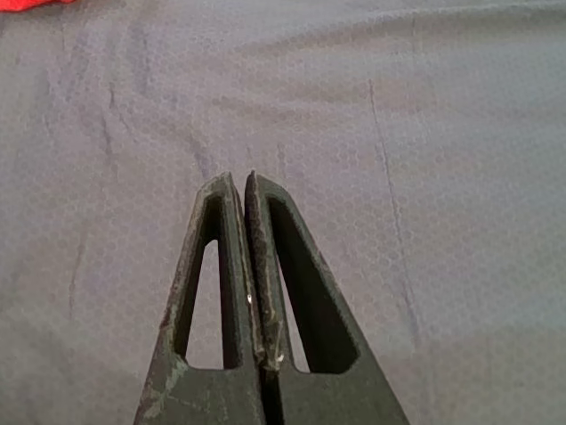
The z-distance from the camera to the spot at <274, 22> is 439 mm.
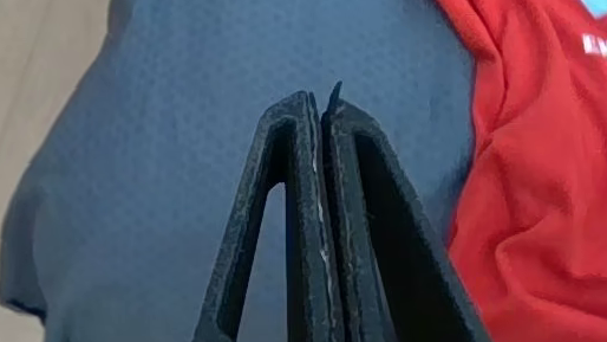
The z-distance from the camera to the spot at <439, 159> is 381 mm.
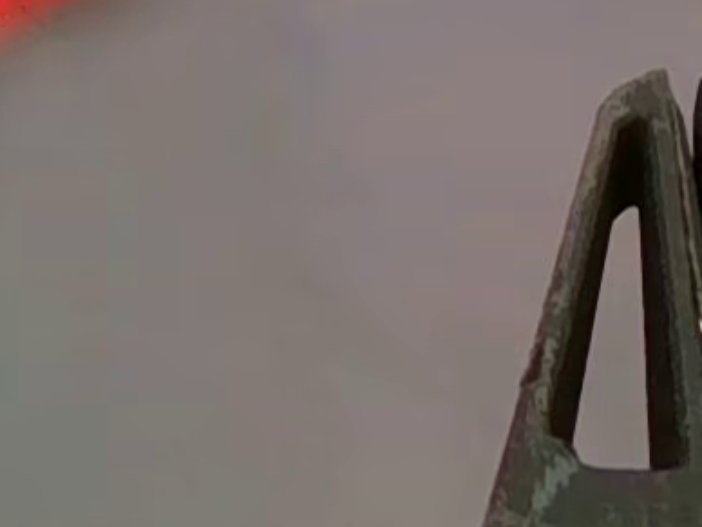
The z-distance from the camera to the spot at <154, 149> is 421 mm.
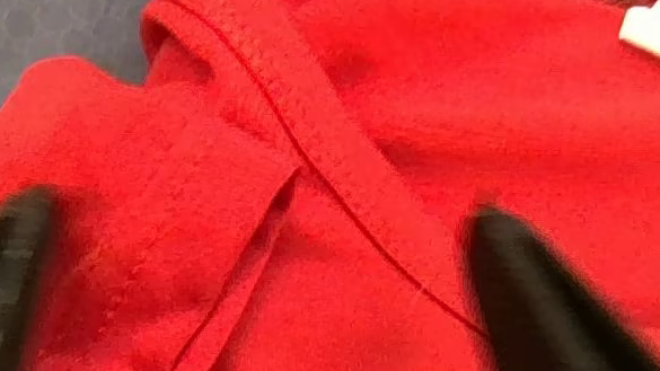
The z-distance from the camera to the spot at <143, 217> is 127 mm.
